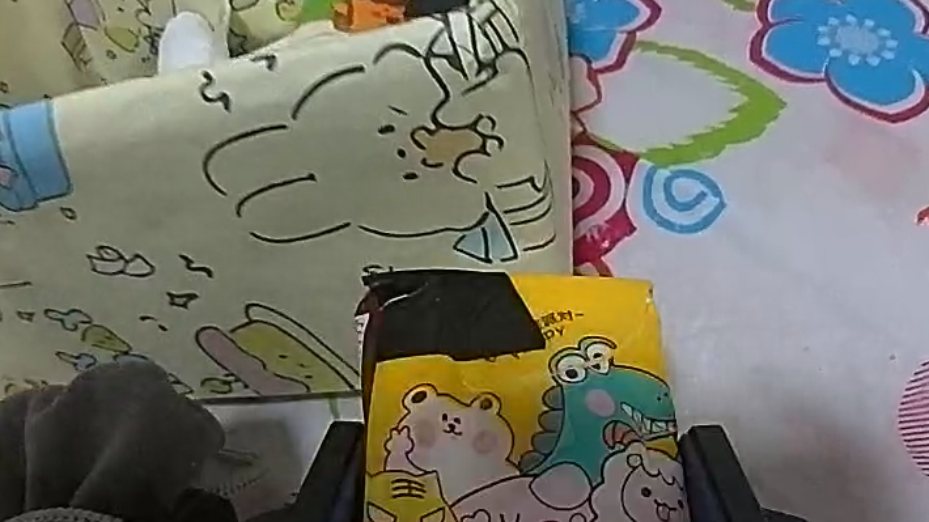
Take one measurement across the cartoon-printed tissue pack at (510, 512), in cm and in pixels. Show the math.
Physical size ≈ 4.3 cm
Edges: (363, 512), (688, 512)
Apparent size = 688 - 363 = 325 px
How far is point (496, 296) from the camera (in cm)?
12.5
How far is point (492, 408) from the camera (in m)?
0.112
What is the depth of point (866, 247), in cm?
19.9
